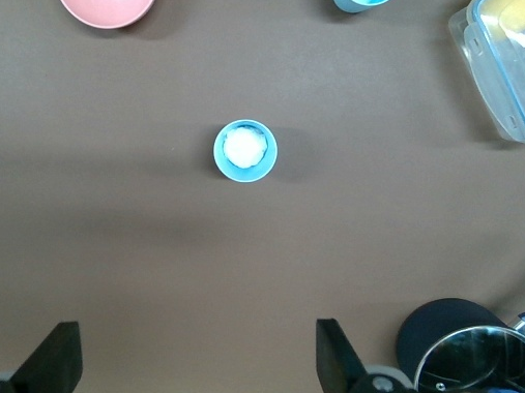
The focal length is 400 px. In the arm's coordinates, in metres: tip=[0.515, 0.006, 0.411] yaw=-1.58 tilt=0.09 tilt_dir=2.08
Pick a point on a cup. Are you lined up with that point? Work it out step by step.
Cup: at (250, 173)
Going straight down, the gripper lands at: (237, 179)
Error right in the image: about 0.016 m
Error up in the image: about 0.006 m
Image right, in the arm's axes = (cos(yaw), sin(yaw)) = (cos(-1.58), sin(-1.58)) = (-0.009, -1.000)
Image up, in the arm's axes = (-sin(yaw), cos(yaw)) = (1.000, -0.009)
Move = error right * image right + error up * image up = 0.016 * (-0.009, -1.000) + 0.006 * (1.000, -0.009) = (0.006, -0.016) m
Target = tip + move = (0.515, 0.006) + (0.006, -0.016) = (0.521, -0.010) m
Length of the move = sqrt(0.006^2 + (-0.016)^2) = 0.017 m
Lined up (within 0.02 m)? 0.017 < 0.02, so yes
